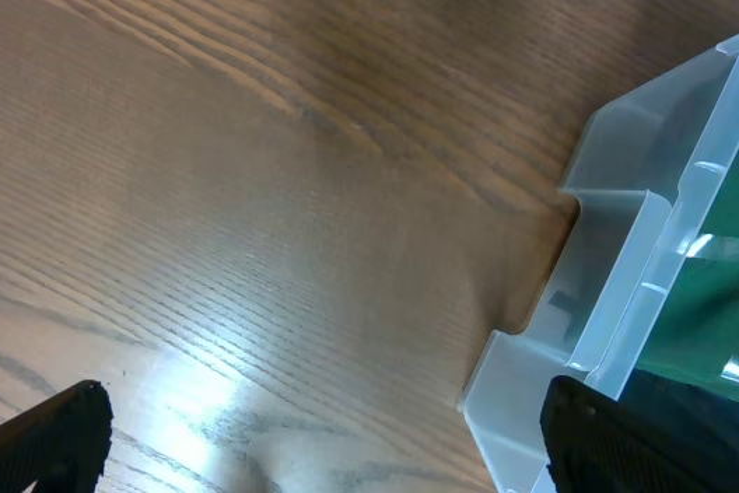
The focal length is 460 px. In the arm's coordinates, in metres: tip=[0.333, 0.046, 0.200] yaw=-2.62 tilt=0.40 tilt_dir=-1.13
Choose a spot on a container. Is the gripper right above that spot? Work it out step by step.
Container: at (664, 136)
Spot straight below the gripper: (302, 275)
Offset right in the picture ≈ 0.187 m
Offset up in the picture ≈ 0.084 m
Picture right, in the arm's axes = (cos(yaw), sin(yaw)) = (cos(-2.62), sin(-2.62)) = (-0.867, -0.498)
Picture up, in the arm's axes = (-sin(yaw), cos(yaw)) = (0.498, -0.867)
Move = offset right × picture right + offset up × picture up = 0.187 × (-0.867, -0.498) + 0.084 × (0.498, -0.867) = (-0.120, -0.166) m
Goal = tip + move = (0.333, 0.046) + (-0.120, -0.166) = (0.213, -0.120) m
Length of the move = √((-0.120)² + (-0.166)²) = 0.205 m
Lined up (within 0.02 m)? 0.205 ≥ 0.02, so no
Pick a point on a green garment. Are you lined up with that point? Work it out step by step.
Green garment: at (707, 331)
Spot straight below the gripper: (302, 275)
Offset right in the picture ≈ 0.195 m
Offset up in the picture ≈ -0.013 m
Picture right, in the arm's axes = (cos(yaw), sin(yaw)) = (cos(-2.62), sin(-2.62)) = (-0.867, -0.498)
Picture up, in the arm's axes = (-sin(yaw), cos(yaw)) = (0.498, -0.867)
Move = offset right × picture right + offset up × picture up = 0.195 × (-0.867, -0.498) + (-0.013) × (0.498, -0.867) = (-0.176, -0.086) m
Goal = tip + move = (0.333, 0.046) + (-0.176, -0.086) = (0.157, -0.040) m
Length of the move = √((-0.176)² + (-0.086)²) = 0.196 m
Lined up (within 0.02 m)? 0.196 ≥ 0.02, so no
